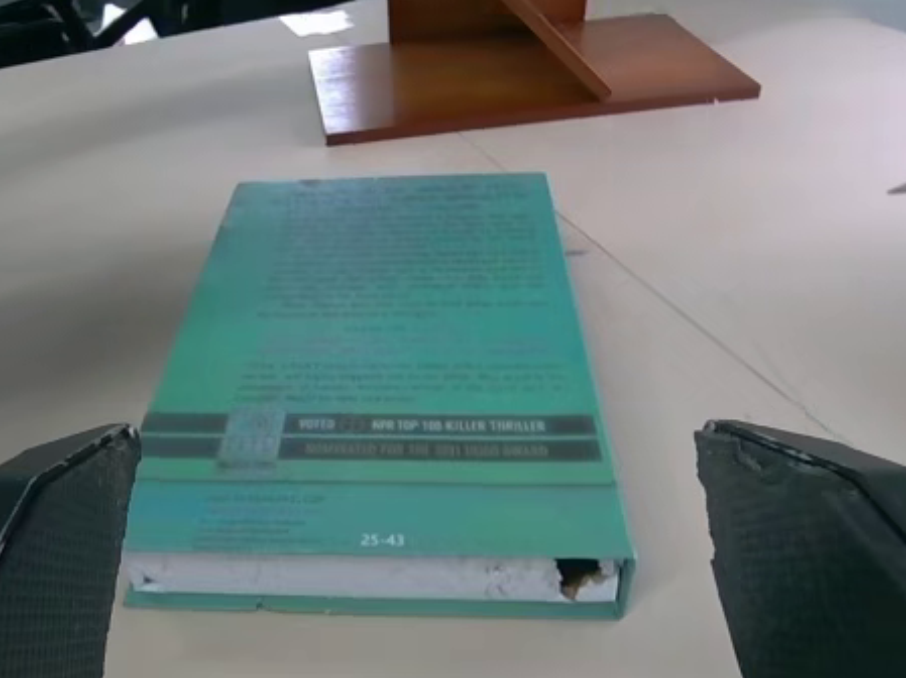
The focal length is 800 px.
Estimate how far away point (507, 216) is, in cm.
35.9
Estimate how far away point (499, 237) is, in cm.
34.7
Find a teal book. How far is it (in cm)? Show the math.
Location: (378, 440)
Edge pixels: (157, 389), (597, 397)
Span in the image = sqrt((597 - 157)**2 + (397 - 389)**2) = 440 px
Physical span ~ 15.4 cm
Distance = focal length * physical span / span in the image = 800 * 15.4 / 440 = 28.0 cm
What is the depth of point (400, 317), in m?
0.309
